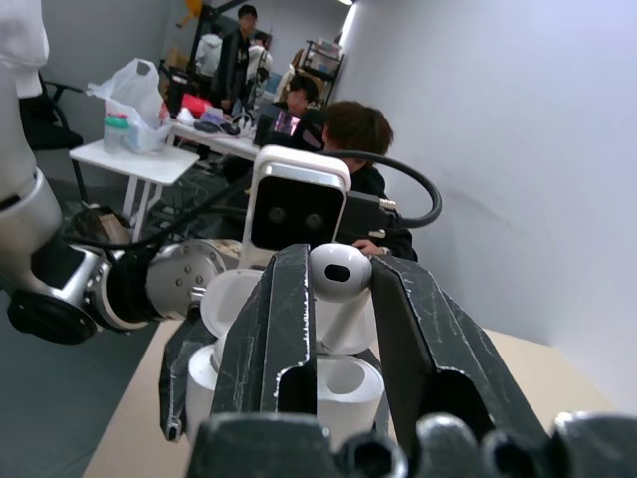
Prompt: Which one is closer to the lens, the spot at (x=335, y=176) or the spot at (x=294, y=334), in this image? Tell me briefly.
Response: the spot at (x=294, y=334)

Prompt: Checking: how far is the spot at (x=400, y=409) from my camera right now, in cm? Answer in a sentence.
Response: That's 6.9 cm.

Prompt: What distance is the spot at (x=404, y=264) from the camera at, in cm? Answer in a sentence.
Response: It's roughly 8.6 cm from the lens.

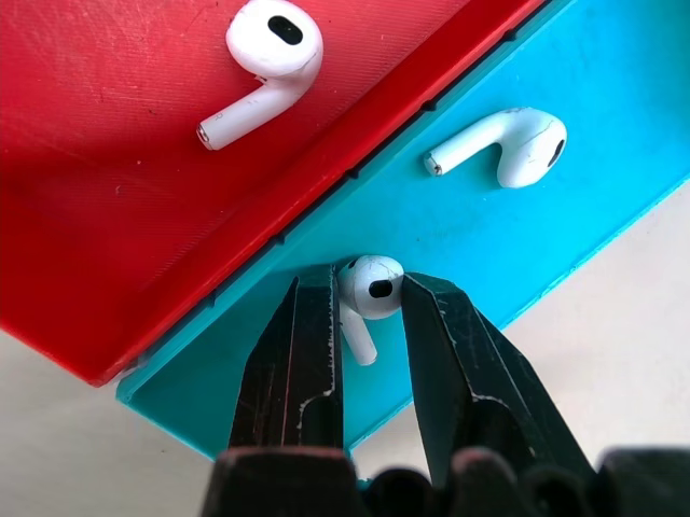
Prompt: Which one is closer to the lens, the spot at (x=640, y=53) or the spot at (x=74, y=301), in this image? Tell me briefly.
Response: the spot at (x=74, y=301)

Prompt: Checking: how far is the spot at (x=455, y=373) from my camera right now, in cm? Answer in a sentence.
Response: That's 6.5 cm.

Prompt: What distance is the spot at (x=485, y=75) from the camera at, in cm? Answer in a sentence.
Response: It's roughly 7.2 cm from the lens.

